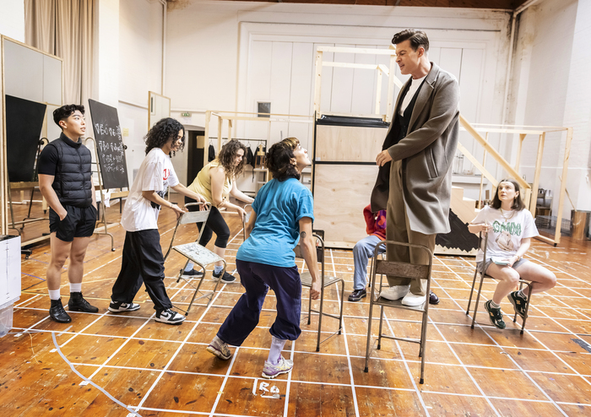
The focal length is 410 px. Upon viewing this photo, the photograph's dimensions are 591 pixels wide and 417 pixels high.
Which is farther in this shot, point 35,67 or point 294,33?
point 294,33

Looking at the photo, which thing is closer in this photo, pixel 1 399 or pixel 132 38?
pixel 1 399

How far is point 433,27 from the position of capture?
10.1 metres

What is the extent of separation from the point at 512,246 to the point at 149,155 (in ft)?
9.24

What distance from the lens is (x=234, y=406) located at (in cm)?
200

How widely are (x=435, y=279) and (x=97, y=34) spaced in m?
7.33

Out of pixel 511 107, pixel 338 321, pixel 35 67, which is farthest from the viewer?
pixel 511 107

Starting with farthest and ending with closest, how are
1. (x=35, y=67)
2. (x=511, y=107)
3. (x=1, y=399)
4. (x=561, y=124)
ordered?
(x=511, y=107), (x=561, y=124), (x=35, y=67), (x=1, y=399)

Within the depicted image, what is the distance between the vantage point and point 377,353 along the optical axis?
8.84ft

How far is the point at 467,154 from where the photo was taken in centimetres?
534

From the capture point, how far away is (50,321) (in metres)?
2.89

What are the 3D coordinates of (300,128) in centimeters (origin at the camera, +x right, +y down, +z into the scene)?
(12, -206, 1056)

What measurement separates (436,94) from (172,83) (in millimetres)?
9616

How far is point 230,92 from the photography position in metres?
10.5

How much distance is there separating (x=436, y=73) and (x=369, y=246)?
176 cm

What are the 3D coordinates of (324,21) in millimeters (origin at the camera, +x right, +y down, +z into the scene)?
(730, -4689, 10242)

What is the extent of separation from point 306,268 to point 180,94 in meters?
7.78

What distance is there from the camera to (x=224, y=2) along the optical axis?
10.3 meters

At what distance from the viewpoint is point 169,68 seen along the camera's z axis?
10547 millimetres

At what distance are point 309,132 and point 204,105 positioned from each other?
9.12 feet

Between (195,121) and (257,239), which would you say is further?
(195,121)

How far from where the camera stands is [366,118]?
5.50 metres

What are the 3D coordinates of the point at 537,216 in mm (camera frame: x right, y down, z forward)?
(4793, 159, 8094)
